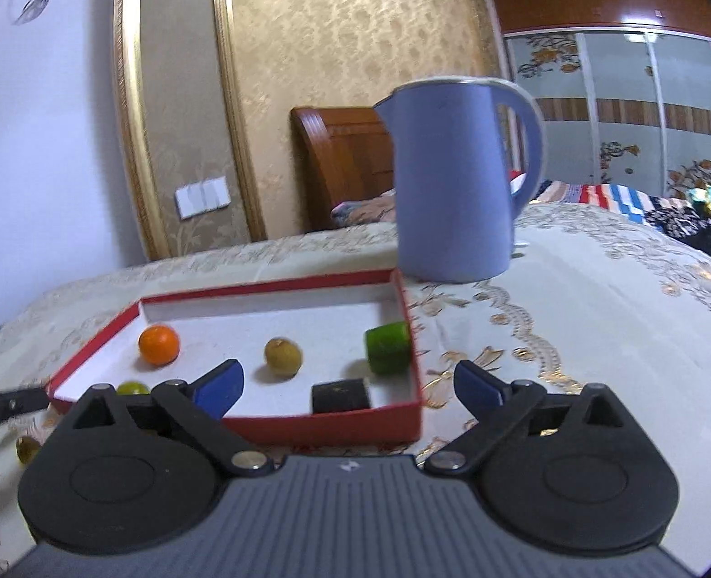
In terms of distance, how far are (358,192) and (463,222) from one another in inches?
39.44

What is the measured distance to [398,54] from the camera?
4.991 feet

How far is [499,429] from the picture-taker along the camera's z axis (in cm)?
6.6

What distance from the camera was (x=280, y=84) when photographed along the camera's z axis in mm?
1104

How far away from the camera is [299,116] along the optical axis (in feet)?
3.742

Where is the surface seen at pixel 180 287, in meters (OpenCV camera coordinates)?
(-0.279, -0.001, 0.488)

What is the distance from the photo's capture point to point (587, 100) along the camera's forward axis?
2.321m

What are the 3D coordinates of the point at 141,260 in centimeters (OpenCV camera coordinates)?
(-69.0, -8.7, 93.4)

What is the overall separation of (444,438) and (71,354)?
44.6cm

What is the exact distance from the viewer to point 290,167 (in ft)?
3.976

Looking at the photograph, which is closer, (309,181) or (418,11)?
(309,181)

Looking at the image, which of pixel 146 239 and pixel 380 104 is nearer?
pixel 380 104

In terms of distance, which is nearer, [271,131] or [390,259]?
[390,259]

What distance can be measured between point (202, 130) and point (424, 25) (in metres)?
1.652

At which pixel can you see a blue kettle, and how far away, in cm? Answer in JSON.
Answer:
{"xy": [453, 184], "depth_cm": 34.2}

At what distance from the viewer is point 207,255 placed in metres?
0.637

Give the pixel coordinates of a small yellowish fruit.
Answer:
[28,448]

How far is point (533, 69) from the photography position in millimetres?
2586

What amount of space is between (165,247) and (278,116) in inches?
25.34
